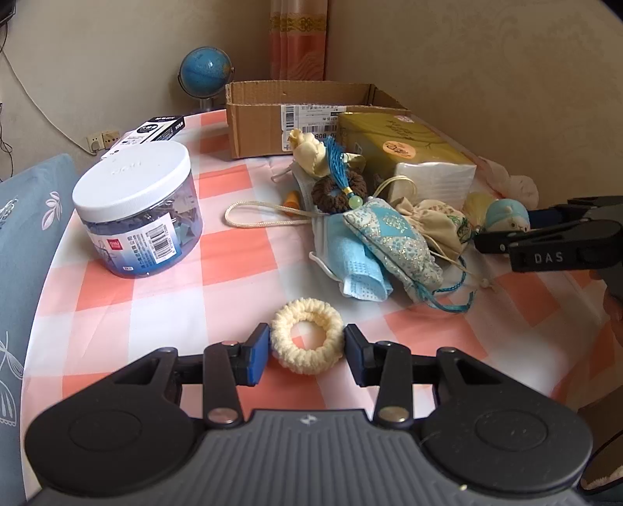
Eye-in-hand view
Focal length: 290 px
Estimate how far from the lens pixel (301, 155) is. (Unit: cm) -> Approximately 24.0 cm.
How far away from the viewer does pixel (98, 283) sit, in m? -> Roughly 0.192 m.
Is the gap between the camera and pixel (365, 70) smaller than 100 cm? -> yes
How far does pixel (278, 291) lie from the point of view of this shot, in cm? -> Around 19.4 cm.
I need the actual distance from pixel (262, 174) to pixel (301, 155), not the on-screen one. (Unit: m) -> It comes to 0.075 m.
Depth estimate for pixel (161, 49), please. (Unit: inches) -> I'd estimate 33.5 in.
